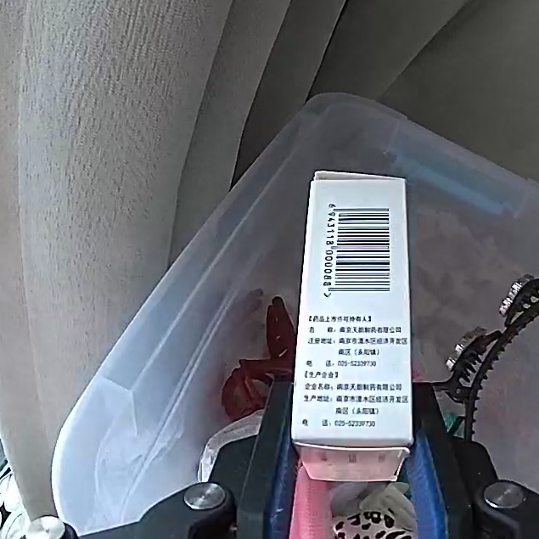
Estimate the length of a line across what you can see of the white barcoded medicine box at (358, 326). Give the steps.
Physical span: about 2.3 cm
Edges: (299, 326), (409, 326)
Apparent span = 409 - 299 = 110 px
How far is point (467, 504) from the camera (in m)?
0.08
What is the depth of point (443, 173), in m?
0.32
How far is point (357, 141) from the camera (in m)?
0.31
